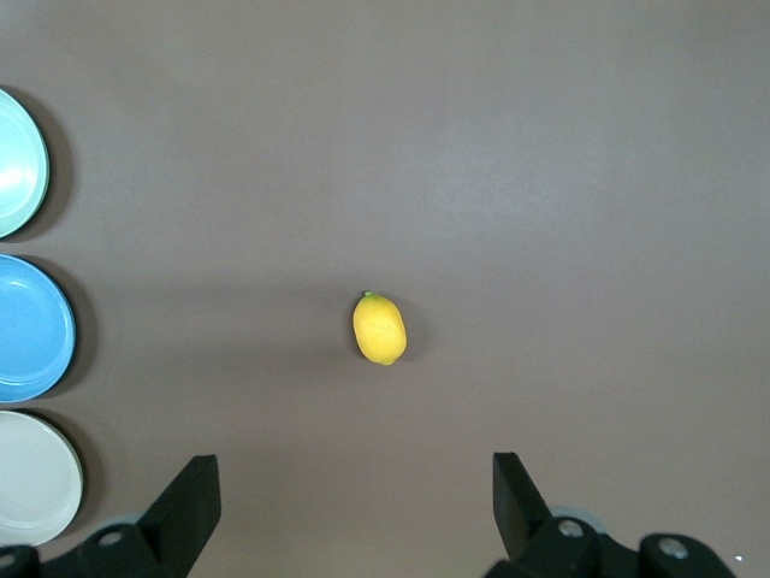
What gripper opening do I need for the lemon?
59 millimeters.
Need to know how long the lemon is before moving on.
91 millimeters.
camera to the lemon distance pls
550 millimeters.
